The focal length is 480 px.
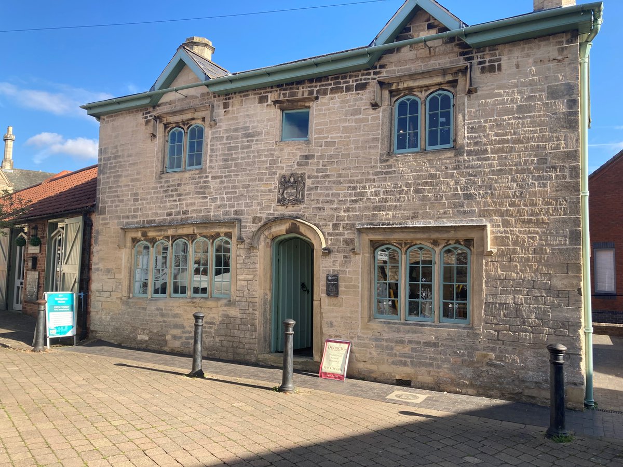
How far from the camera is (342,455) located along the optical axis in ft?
16.1

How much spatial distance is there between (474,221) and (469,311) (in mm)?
1508

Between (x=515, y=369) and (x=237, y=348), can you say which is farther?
(x=237, y=348)

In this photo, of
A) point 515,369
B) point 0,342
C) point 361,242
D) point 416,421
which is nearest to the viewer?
point 416,421

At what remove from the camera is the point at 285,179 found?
9.64 m

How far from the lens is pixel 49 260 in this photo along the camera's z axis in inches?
555

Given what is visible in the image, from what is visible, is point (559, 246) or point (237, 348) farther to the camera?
point (237, 348)

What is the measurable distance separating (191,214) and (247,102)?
2784mm

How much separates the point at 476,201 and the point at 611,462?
13.8 feet

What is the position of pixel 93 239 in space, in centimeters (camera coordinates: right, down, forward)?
(-564, 17, 1227)

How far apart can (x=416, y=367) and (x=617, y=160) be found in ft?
50.1

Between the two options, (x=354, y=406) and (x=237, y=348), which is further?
(x=237, y=348)

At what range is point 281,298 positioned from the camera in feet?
33.3

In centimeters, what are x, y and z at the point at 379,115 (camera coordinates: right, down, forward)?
(127, -222, 892)

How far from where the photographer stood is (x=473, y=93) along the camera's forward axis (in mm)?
8141

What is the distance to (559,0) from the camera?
25.6 ft

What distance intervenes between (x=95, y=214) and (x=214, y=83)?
4.74 metres

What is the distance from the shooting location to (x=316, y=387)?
7883mm

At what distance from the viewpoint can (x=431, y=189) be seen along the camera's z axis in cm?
832

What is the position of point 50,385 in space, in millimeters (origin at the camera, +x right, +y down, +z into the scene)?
(-4054, 2368, 7383)

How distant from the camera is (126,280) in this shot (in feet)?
38.1

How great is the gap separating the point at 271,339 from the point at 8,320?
31.3ft

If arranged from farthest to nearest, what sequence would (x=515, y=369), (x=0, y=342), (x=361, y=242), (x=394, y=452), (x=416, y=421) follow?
(x=0, y=342)
(x=361, y=242)
(x=515, y=369)
(x=416, y=421)
(x=394, y=452)
